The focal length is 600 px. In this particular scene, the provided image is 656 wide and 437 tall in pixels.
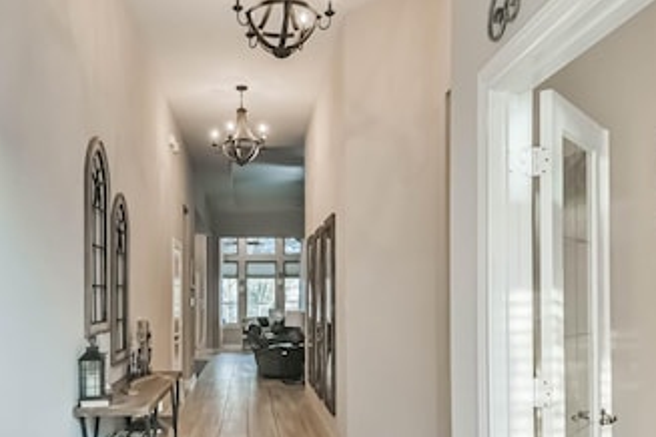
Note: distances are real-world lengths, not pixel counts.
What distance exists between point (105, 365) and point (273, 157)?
322 inches

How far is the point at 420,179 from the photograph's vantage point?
494cm

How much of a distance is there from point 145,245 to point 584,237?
4.31 meters

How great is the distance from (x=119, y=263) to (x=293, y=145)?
20.4 ft

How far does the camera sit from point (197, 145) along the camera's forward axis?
1039cm

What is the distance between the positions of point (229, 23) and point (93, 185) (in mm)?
2545

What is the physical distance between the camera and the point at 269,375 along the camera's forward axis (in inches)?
430

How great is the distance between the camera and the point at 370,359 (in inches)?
196

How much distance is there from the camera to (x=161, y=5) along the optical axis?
5254 millimetres

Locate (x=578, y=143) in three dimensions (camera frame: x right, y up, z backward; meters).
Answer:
(0.94, 0.27, -2.51)

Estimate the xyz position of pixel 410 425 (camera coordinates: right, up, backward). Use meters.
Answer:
(0.63, -1.62, -4.64)

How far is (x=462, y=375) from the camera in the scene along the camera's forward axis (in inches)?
95.2

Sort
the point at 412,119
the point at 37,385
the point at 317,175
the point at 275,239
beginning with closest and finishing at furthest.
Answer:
the point at 37,385, the point at 412,119, the point at 317,175, the point at 275,239

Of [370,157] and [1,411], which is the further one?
[370,157]

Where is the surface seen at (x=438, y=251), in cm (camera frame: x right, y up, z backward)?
(82, -28, -478)

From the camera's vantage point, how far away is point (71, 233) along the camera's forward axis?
127 inches

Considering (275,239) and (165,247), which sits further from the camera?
(275,239)

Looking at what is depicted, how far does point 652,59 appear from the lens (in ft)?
11.1

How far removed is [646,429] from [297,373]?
8.01 metres

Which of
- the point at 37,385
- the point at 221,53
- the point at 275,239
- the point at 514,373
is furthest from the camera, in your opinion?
the point at 275,239

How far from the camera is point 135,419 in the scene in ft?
13.2

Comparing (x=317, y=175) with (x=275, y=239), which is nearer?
(x=317, y=175)

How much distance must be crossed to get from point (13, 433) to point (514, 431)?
6.35 ft
